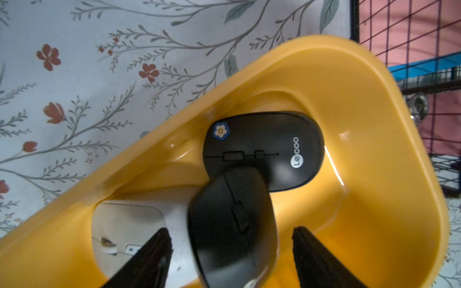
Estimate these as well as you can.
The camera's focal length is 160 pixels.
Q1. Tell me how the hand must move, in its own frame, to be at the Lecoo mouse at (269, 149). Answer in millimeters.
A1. 27 mm to the right; 35 mm up; 34 mm forward

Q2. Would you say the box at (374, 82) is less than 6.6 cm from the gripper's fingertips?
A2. No

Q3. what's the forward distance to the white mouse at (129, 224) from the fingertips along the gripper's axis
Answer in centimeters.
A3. About 0.8 cm

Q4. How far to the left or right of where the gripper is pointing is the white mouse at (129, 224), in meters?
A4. 0.064 m to the left

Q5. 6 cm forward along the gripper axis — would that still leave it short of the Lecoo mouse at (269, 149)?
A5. No

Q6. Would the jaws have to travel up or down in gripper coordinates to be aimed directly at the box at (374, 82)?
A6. Up

